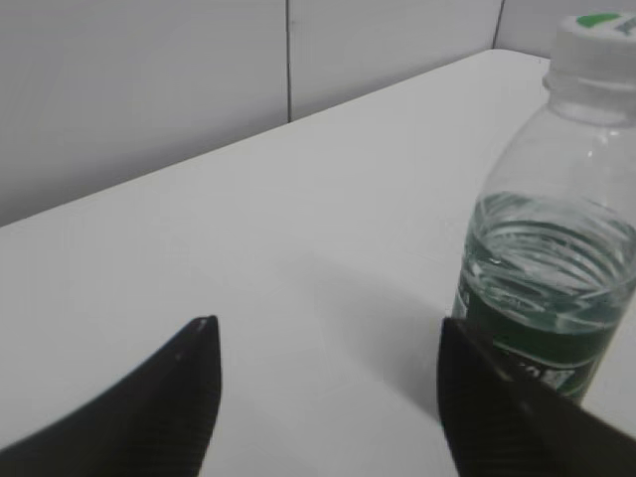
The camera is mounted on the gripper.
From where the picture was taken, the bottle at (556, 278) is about 17 centimetres away.
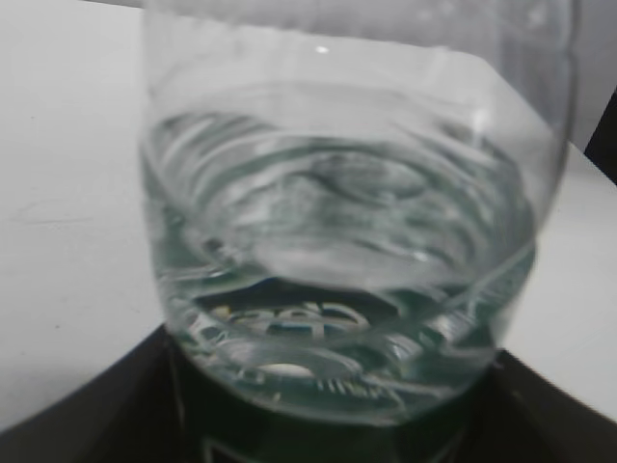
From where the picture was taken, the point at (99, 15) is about 44 centimetres away.
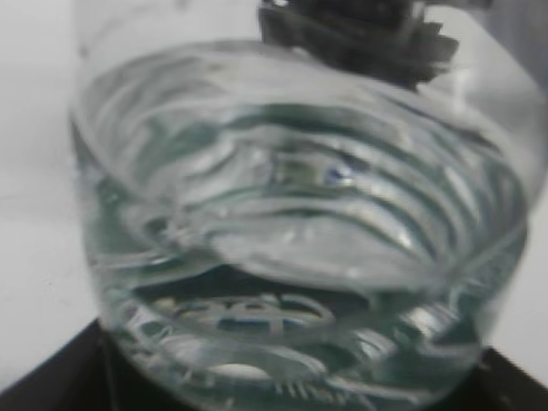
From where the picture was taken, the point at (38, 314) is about 15 centimetres away.
